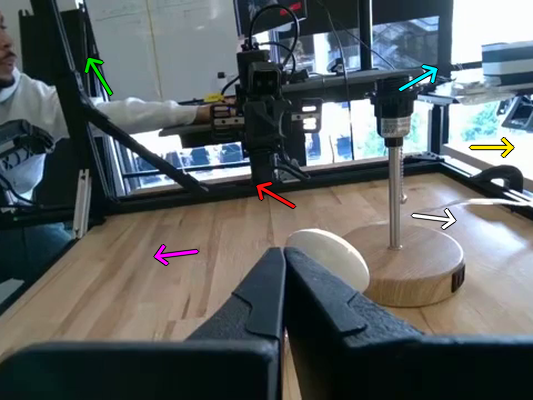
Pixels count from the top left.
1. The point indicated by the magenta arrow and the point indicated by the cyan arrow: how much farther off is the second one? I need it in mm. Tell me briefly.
Just about 2718 millimetres.
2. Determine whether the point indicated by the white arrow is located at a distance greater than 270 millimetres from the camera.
Yes.
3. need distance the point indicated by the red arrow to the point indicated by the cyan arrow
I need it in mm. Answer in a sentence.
It's about 3137 millimetres.
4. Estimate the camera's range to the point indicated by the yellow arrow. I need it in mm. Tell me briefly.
Estimated at 931 millimetres.
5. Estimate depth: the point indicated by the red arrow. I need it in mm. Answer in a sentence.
The depth is 766 millimetres.
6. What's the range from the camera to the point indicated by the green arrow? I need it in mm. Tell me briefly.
Roughly 2743 millimetres.
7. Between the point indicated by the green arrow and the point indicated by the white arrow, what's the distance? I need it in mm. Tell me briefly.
Roughly 2985 millimetres.
